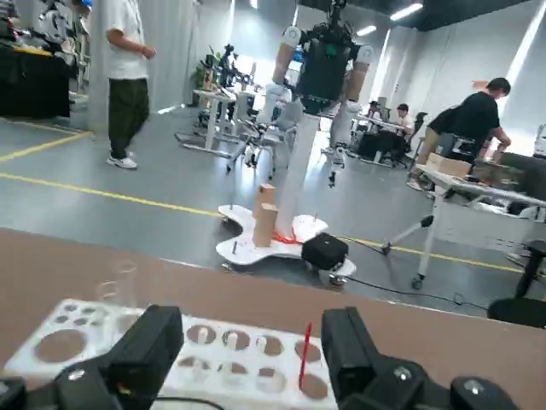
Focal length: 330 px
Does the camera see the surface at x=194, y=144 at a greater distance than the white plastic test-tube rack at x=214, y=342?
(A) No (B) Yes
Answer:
(B)
